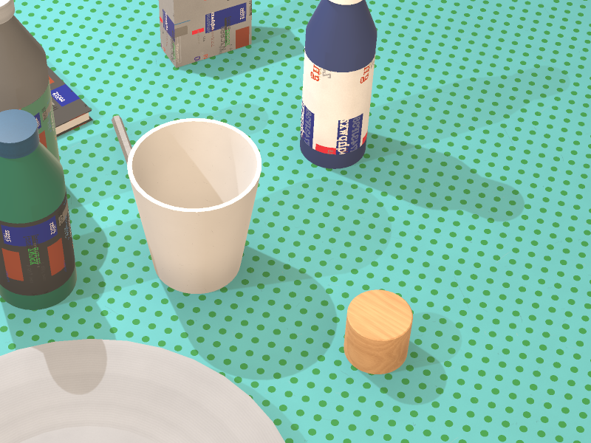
| farthest of the spot at (494, 126) and the cylinder @ (377, 331) | the spot at (494, 126) |
| the cup @ (196, 181) z-depth | 92 cm |
| estimated depth of the bottle @ (32, 218) | 83 cm |
